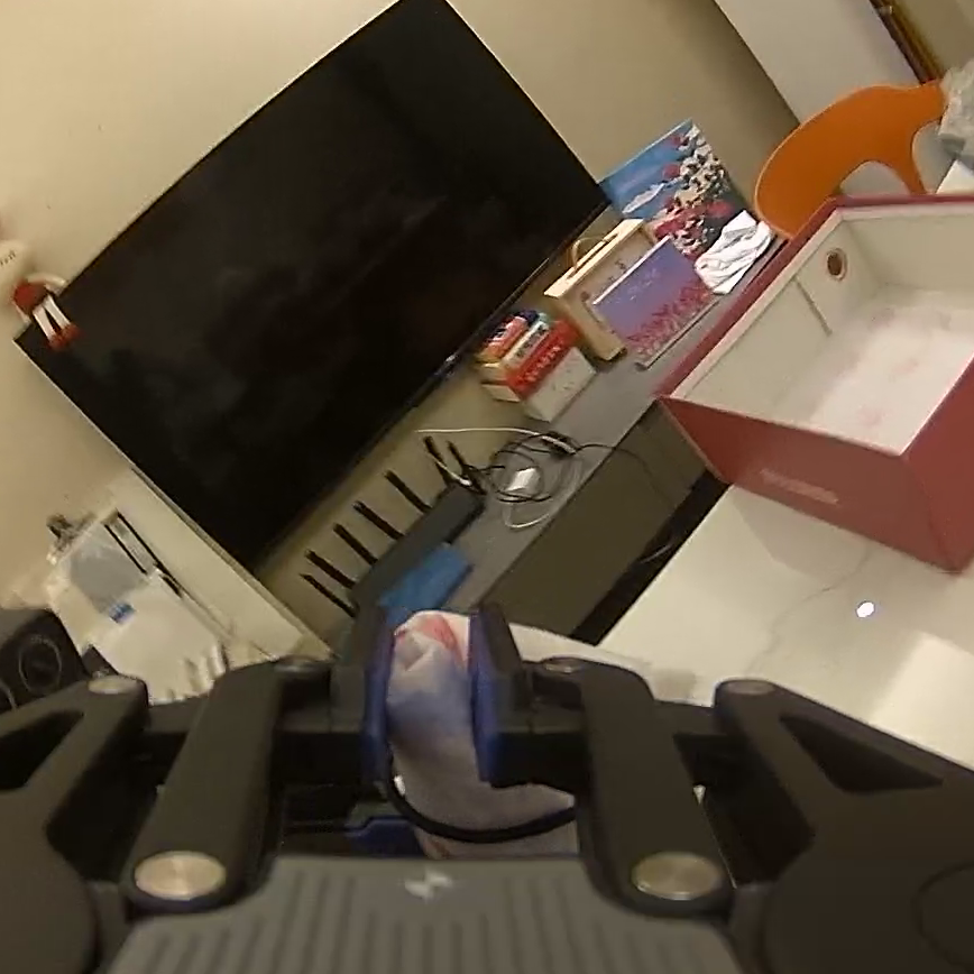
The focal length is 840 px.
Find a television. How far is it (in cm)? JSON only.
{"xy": [332, 259], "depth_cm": 180.3}
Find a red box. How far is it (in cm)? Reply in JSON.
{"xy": [893, 376], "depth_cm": 59.9}
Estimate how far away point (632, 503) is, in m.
1.717
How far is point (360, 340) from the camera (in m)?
1.844
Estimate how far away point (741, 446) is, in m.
0.587
